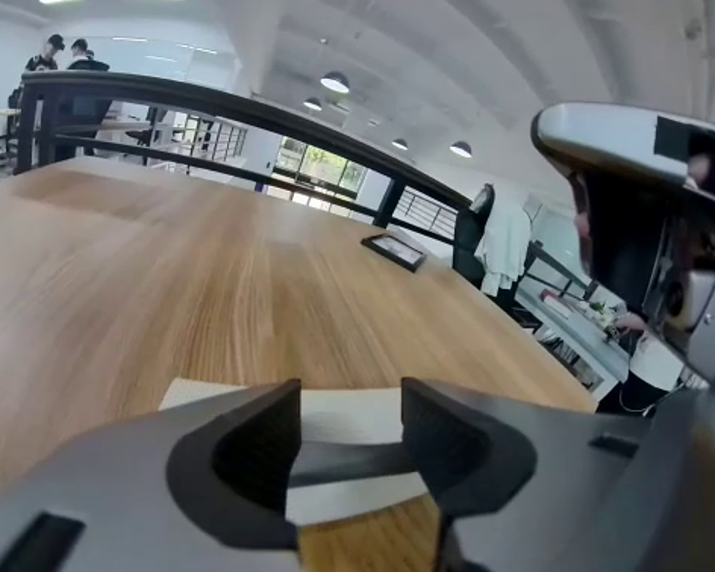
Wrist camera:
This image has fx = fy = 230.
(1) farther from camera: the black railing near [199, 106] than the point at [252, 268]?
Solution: Yes.
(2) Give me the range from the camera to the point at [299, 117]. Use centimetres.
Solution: 61.1
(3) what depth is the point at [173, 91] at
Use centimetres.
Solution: 42.1
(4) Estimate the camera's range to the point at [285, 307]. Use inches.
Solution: 9.5
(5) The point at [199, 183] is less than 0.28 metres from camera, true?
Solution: No.
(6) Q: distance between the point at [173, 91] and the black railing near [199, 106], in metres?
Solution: 0.098
